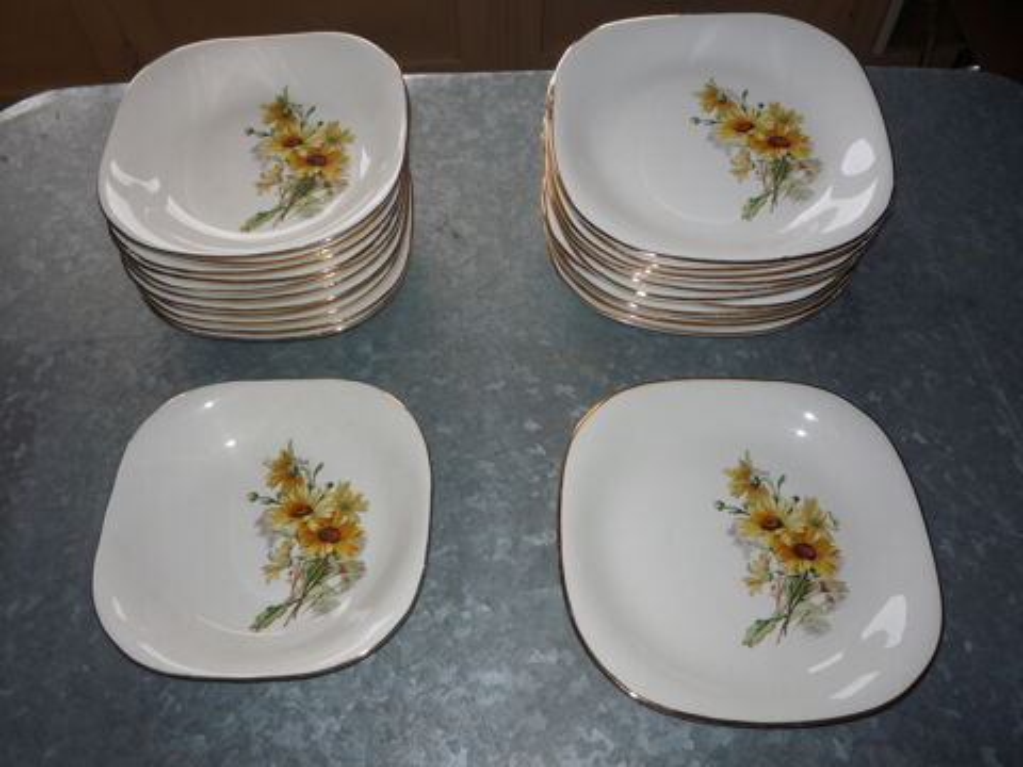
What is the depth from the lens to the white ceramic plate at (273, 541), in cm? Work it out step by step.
Edges: (99, 533), (430, 533)
Physical size across the view ≈ 22.1 cm
Apparent size = 430 - 99 = 331 px
Focal length ≈ 890 px
Distance = focal length · physical size / apparent size = 890 · 22.1 / 331 = 59.4 cm
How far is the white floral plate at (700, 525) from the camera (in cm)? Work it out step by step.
Edges: (558, 556), (934, 556)
Physical size across the view ≈ 25.1 cm
Apparent size = 934 - 558 = 376 px
Distance = focal length · physical size / apparent size = 890 · 25.1 / 376 = 59.4 cm
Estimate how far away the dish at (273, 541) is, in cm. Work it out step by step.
Edges: (99, 533), (430, 533)
Physical size across the view ≈ 22.1 cm
Apparent size = 430 - 99 = 331 px
Distance = focal length · physical size / apparent size = 890 · 22.1 / 331 = 59.4 cm
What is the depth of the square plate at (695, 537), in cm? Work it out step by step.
Edges: (559, 565), (937, 565)
Physical size across the view ≈ 25.2 cm
Apparent size = 937 - 559 = 378 px
Distance = focal length · physical size / apparent size = 890 · 25.2 / 378 = 59.3 cm
